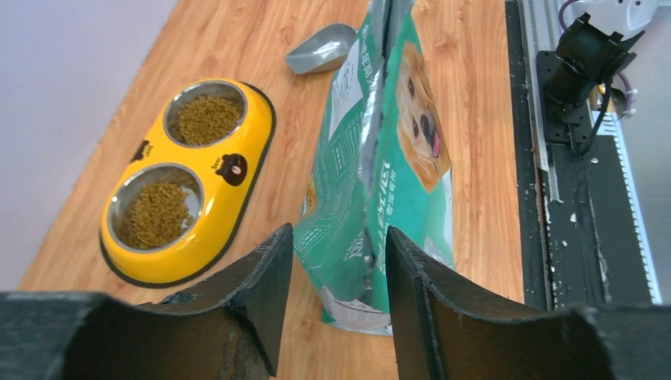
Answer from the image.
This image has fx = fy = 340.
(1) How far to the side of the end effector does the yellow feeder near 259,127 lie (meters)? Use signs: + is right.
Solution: -0.133
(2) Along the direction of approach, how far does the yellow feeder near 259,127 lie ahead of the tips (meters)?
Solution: 0.354
